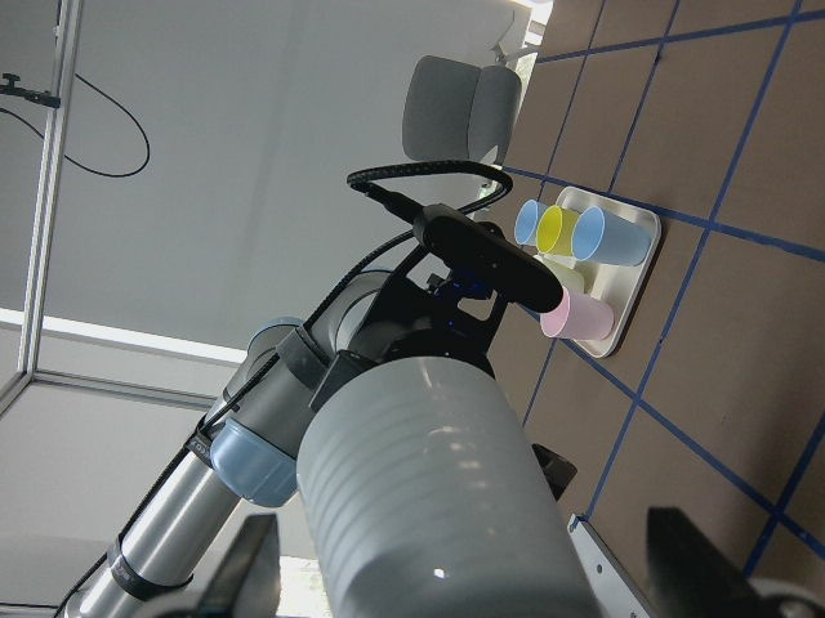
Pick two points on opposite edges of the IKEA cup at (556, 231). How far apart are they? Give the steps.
Real size ~ 7.0 cm
Endpoints: (552, 252), (561, 208)
Size in pixels = sqrt((561 - 552)**2 + (252 - 208)**2) = 45 px
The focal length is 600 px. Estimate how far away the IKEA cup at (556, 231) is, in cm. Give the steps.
Distance from the camera = focal length * real size / size in pixels = 600 * 7.0 / 45 = 93.3 cm
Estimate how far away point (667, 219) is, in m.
0.80
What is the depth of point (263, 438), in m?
0.41
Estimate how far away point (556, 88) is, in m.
1.20
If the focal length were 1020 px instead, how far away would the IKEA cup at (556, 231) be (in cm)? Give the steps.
Distance from the camera = focal length * real size / size in pixels = 1020 * 7.0 / 45 = 158.7 cm
